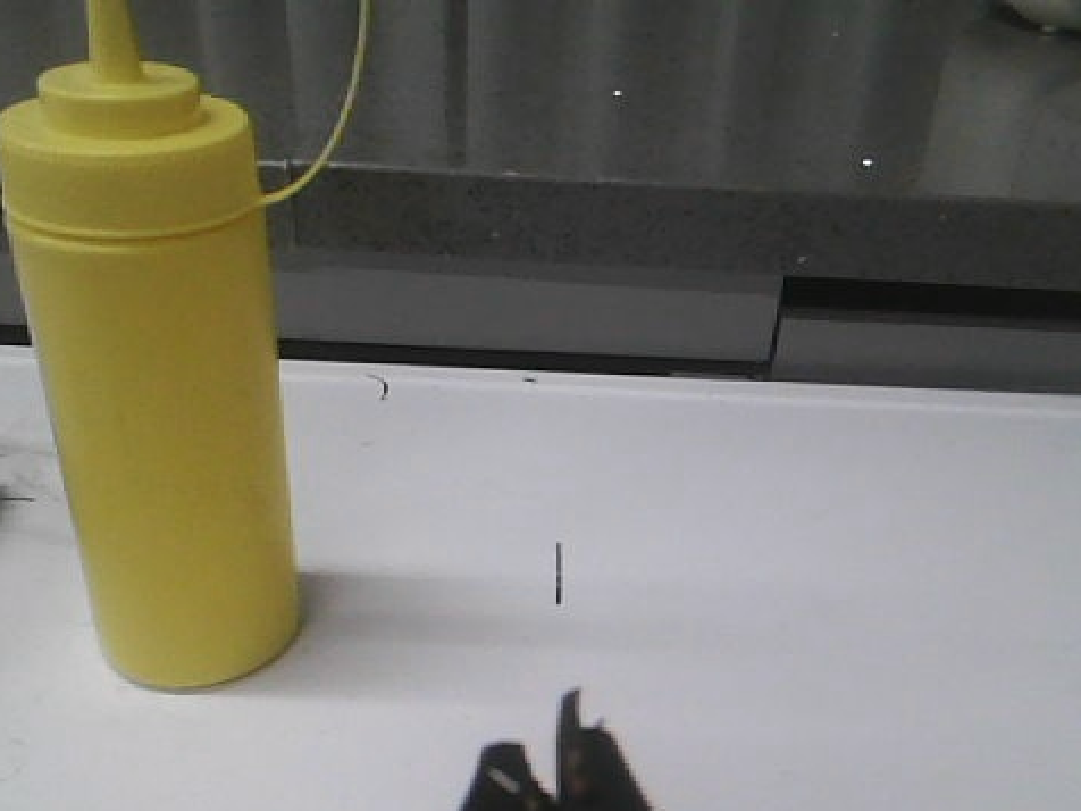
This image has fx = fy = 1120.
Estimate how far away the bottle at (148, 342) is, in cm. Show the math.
True span: about 5.8 cm
Opposite edges: (39, 359), (273, 324)
Span in pixels = sqrt((273 - 39)^2 + (359 - 324)^2) = 237 px
Depth = focal length * true span / span in pixels = 1120 * 5.8 / 237 = 27.4 cm
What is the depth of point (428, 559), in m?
0.409
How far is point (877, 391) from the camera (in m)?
0.541
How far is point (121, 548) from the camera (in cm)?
31.0
